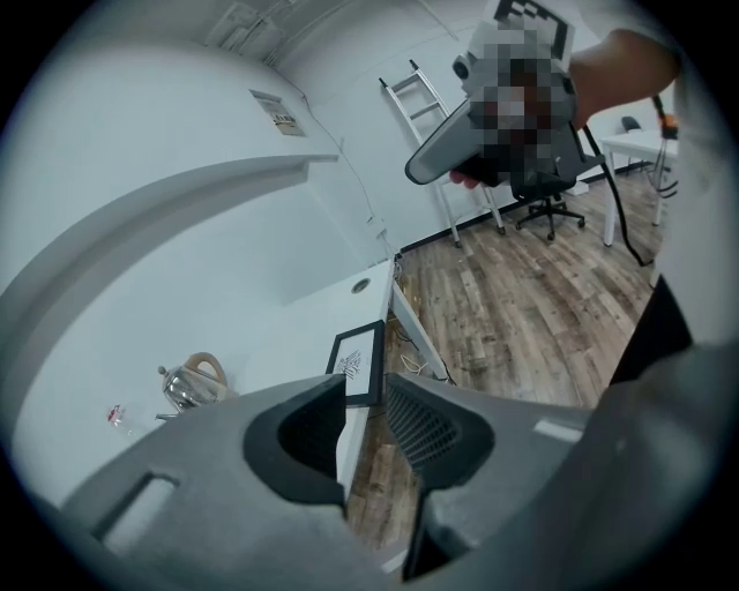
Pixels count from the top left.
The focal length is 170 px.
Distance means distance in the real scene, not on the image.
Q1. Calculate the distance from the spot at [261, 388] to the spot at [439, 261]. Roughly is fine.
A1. 71 inches

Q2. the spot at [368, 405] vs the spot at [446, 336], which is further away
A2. the spot at [446, 336]

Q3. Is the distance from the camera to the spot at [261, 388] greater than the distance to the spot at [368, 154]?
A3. no

